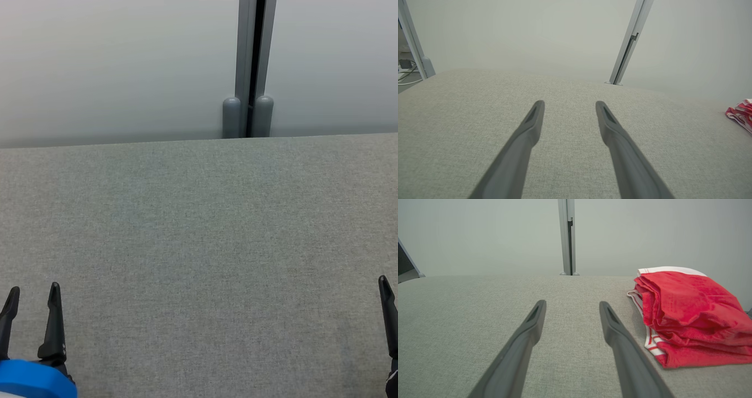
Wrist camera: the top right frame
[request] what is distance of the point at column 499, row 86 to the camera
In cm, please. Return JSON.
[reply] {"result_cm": 32.4}
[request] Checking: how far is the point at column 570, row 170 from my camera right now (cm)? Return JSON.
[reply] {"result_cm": 18.4}
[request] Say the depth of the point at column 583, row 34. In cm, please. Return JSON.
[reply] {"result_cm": 61.1}
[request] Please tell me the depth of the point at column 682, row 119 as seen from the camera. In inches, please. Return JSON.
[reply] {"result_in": 12.7}
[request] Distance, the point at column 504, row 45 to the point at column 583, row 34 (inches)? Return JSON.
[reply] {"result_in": 15.0}
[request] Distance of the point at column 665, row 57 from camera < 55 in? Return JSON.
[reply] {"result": true}
